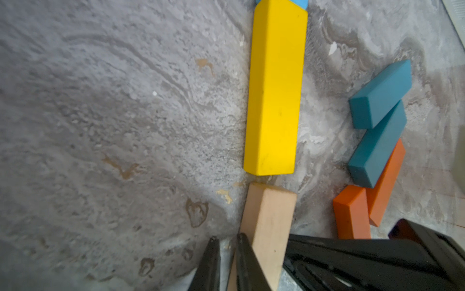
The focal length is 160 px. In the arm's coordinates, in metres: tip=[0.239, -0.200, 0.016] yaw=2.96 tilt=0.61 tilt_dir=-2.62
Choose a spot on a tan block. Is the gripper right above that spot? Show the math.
Tan block: at (266, 221)
Where the gripper would land: (225, 237)
Gap right in the image ≈ 0.017 m
Gap up in the image ≈ 0.013 m
Image right, in the arm's axes = (cos(yaw), sin(yaw)) = (cos(2.96), sin(2.96)) = (-0.984, 0.181)
Image up, in the arm's axes = (-sin(yaw), cos(yaw)) = (-0.181, -0.984)
Move = gap right × image right + gap up × image up = 0.017 × (-0.984, 0.181) + 0.013 × (-0.181, -0.984) = (-0.019, -0.010) m
Goal = tip + move = (0.239, -0.200) + (-0.019, -0.010) = (0.220, -0.210) m
Length of the move = √((-0.019)² + (-0.010)²) = 0.021 m
Lined up (within 0.02 m)? 0.021 ≥ 0.02, so no
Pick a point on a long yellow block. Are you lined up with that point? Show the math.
Long yellow block: at (274, 88)
Where the gripper would land: (225, 237)
Gap right in the image ≈ 0.022 m
Gap up in the image ≈ 0.081 m
Image right, in the arm's axes = (cos(yaw), sin(yaw)) = (cos(2.96), sin(2.96)) = (-0.984, 0.181)
Image up, in the arm's axes = (-sin(yaw), cos(yaw)) = (-0.181, -0.984)
Move = gap right × image right + gap up × image up = 0.022 × (-0.984, 0.181) + 0.081 × (-0.181, -0.984) = (-0.036, -0.076) m
Goal = tip + move = (0.239, -0.200) + (-0.036, -0.076) = (0.203, -0.276) m
Length of the move = √((-0.036)² + (-0.076)²) = 0.084 m
Lined up (within 0.02 m)? 0.084 ≥ 0.02, so no
